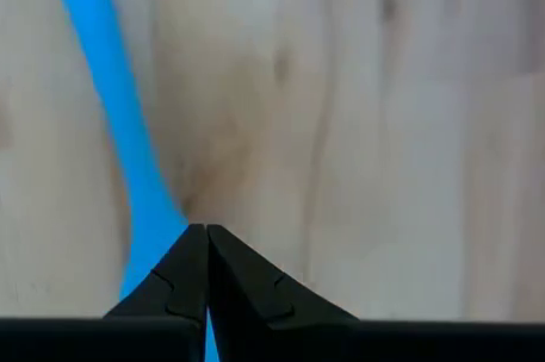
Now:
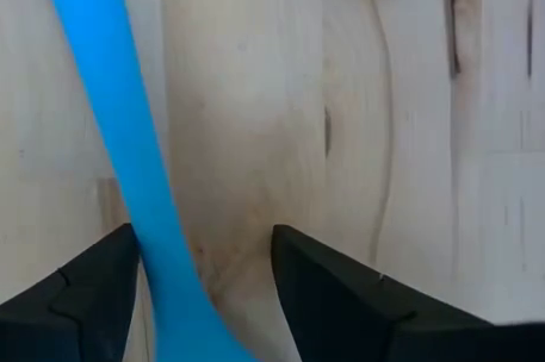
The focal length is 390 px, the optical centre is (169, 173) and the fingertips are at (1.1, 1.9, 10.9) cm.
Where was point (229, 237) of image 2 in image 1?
[202, 153]
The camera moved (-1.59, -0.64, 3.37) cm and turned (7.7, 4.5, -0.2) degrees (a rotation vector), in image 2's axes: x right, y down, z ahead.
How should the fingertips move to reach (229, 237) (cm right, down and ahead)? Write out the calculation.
Same point in image 1: (202, 153)
Lens distortion: small
With the camera's turn undone = (202, 153) rotated by (-7.7, -4.5, 0.2) degrees = (171, 206)
Parallax in x = 171 - 229 = -58 px
Pixels from centre = 171 - 169 = 2 px
Depth = (focal length · move right - pixels from centre · move ahead) / parallax = (390 · (-1.59) - 2 · 3.37) / (-58) = (-620.1 - 6.74) / (-58) = -626.84 / (-58) = 10.8 cm
Right of the camera = (x - centre x) · depth / focal length = (229 - 169) · 10.8 / 390 = 1.7 cm
Down from the camera = (y - centre y) · depth / focal length = (237 - 173) · 10.8 / 390 = 1.8 cm
From the fingertips = (right, down, depth) - fingertips = (1.7, 1.8, 10.8) - (1.1, 1.9, 10.9) = (0.6, -0.1, -0.1) cm
Between the fingers? yes
